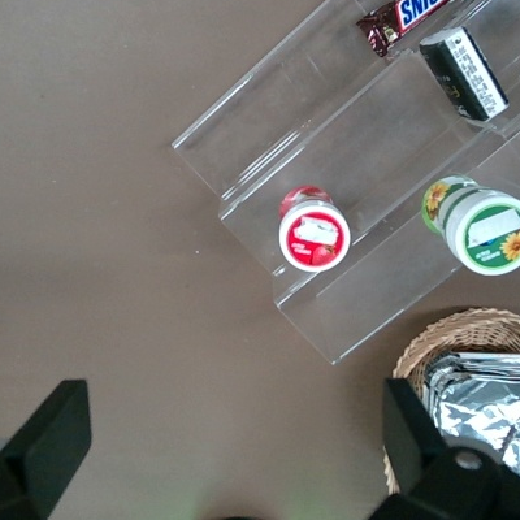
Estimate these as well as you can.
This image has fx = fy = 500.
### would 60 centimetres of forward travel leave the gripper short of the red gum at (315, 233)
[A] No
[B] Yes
A

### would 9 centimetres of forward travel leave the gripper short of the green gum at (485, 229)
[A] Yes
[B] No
A

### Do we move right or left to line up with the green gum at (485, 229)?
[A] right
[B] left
A

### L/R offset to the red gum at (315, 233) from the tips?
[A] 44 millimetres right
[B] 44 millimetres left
A

